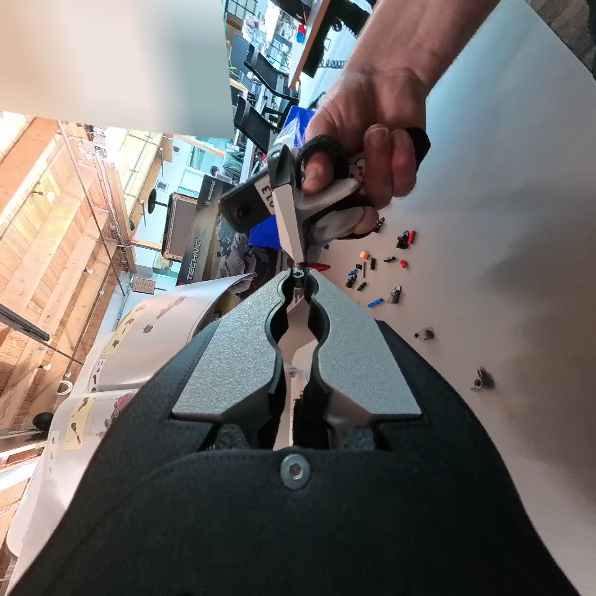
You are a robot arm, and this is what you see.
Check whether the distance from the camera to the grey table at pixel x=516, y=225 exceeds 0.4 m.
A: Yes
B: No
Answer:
B
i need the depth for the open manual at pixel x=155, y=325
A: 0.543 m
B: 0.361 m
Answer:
B
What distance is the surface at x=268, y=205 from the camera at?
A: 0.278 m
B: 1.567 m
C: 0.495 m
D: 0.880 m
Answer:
A
